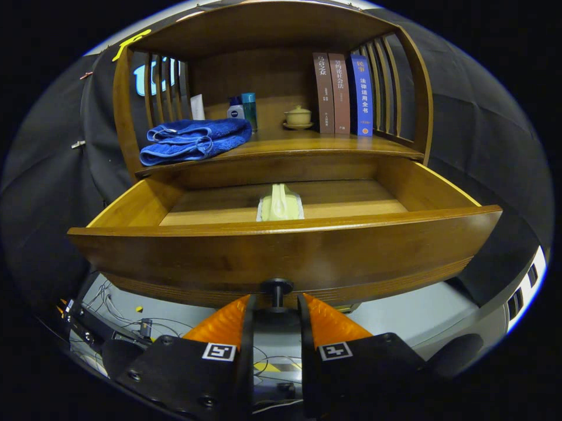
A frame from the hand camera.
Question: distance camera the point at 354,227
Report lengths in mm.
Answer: 117

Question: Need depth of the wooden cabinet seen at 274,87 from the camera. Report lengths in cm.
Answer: 47.9

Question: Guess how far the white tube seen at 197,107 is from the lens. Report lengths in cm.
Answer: 43.4

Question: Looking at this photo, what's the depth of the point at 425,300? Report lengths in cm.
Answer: 69.9

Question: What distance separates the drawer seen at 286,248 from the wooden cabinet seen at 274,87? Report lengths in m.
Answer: 0.590

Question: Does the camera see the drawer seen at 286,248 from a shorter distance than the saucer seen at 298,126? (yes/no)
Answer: yes

